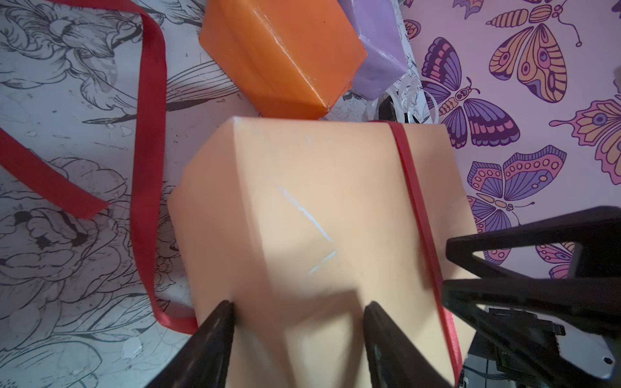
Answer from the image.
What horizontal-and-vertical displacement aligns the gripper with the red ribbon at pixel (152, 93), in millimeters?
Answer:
left by 124, up by 73
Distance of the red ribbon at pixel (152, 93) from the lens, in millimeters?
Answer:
183
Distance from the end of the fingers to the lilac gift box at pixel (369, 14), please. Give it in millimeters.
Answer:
361
